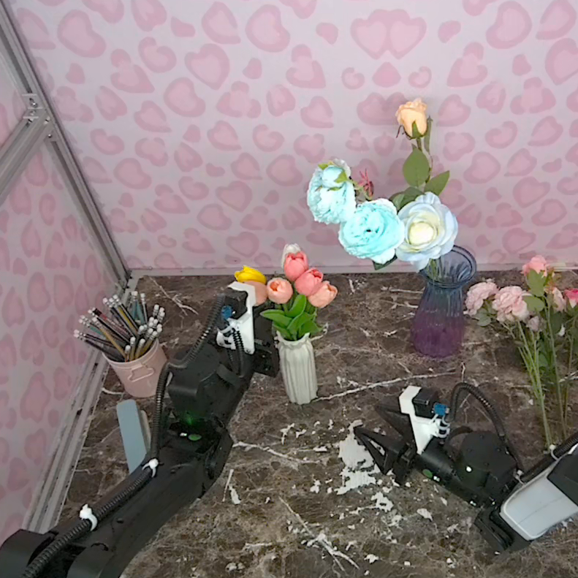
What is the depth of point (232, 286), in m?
0.70
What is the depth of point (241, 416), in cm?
100.2
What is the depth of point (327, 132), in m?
1.02
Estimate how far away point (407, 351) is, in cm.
109.5
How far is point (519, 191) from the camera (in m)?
1.12
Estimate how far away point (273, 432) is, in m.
0.98
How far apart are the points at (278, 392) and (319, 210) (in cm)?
48.0
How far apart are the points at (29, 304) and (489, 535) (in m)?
0.84
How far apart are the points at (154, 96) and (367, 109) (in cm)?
37.5
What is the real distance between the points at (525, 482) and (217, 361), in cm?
41.0
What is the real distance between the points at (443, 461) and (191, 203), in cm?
73.6
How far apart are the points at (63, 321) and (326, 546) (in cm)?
65.9
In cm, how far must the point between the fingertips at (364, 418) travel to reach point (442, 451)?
13.0
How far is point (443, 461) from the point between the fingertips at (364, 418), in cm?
13.8
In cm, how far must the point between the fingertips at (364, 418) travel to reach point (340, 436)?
15.3
